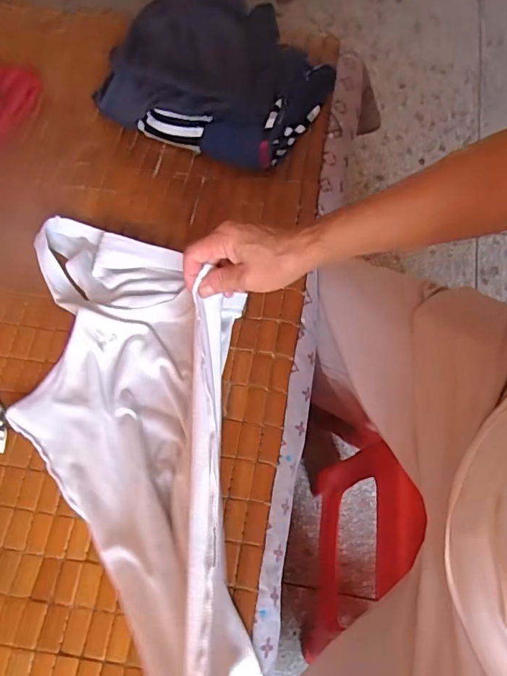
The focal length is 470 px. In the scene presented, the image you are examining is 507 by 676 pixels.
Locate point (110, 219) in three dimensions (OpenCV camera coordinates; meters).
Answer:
(-0.180, -0.141, 0.626)

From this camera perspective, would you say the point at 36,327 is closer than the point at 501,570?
No

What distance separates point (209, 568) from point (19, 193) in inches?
21.53

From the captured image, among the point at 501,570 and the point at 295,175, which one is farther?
the point at 295,175

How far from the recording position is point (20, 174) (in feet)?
2.17

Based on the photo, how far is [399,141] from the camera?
4.355ft

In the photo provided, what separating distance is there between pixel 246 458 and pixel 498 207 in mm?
313

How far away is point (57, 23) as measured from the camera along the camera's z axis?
784 mm

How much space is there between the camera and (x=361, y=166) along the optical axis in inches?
50.80

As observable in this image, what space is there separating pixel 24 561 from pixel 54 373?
19.8 cm

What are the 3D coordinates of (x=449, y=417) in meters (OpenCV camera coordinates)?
(0.171, 0.072, 0.401)

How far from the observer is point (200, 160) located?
0.67 metres

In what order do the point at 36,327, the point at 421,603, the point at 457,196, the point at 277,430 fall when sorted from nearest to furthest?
the point at 421,603 → the point at 457,196 → the point at 277,430 → the point at 36,327

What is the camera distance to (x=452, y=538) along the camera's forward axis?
1.070 feet

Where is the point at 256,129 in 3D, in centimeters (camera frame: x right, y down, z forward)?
(0.4, -25.6, 65.4)

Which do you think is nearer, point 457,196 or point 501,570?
point 501,570

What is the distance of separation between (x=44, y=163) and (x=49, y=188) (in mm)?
43

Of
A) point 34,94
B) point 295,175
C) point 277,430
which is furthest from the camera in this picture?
point 34,94

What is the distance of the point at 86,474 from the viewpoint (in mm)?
467

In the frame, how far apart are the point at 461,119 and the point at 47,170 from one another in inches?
45.73

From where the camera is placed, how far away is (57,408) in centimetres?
50.2

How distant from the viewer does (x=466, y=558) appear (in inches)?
12.17

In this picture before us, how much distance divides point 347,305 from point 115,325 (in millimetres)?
266
